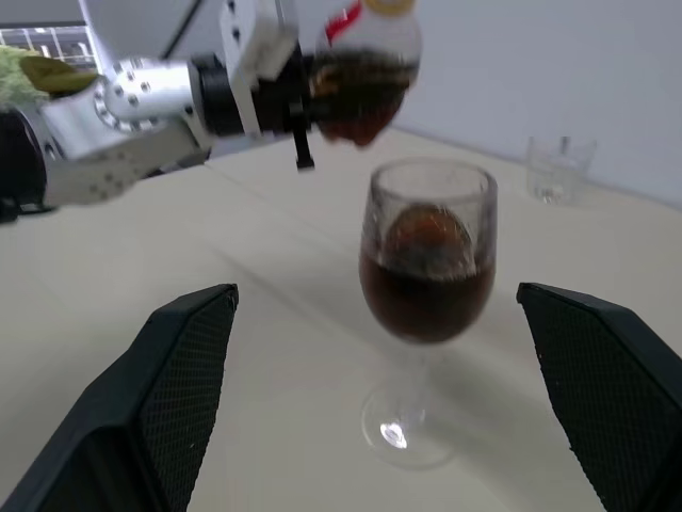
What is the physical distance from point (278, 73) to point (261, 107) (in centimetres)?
2.3

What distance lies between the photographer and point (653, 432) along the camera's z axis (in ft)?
0.201

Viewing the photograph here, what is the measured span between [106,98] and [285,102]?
10.9 centimetres

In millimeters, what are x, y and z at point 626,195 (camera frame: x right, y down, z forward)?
(390, -80, 565)

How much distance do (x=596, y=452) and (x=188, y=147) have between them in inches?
10.94

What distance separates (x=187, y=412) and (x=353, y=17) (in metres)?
0.234

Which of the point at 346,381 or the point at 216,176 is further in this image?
the point at 216,176

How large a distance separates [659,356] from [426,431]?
23.4 cm

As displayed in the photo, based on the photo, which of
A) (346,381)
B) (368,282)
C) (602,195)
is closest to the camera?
(368,282)

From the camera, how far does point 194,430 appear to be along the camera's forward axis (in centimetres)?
7.4

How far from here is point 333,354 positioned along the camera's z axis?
340 millimetres

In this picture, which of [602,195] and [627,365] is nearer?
[627,365]

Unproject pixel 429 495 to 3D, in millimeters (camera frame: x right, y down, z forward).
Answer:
(54, 139, 243)

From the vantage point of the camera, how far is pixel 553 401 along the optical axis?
0.291ft

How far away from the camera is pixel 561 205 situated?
21.50 inches

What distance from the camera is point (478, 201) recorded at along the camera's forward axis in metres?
0.183

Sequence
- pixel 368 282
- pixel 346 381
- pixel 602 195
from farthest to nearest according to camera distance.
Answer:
pixel 602 195 → pixel 346 381 → pixel 368 282

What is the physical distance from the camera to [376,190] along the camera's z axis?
19.8 centimetres

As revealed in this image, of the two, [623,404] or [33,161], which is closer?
[623,404]

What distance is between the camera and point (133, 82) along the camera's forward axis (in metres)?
0.257

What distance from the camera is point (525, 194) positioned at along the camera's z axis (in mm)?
576

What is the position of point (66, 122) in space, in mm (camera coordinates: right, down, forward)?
(-166, -82, 257)

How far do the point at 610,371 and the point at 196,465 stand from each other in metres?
0.073
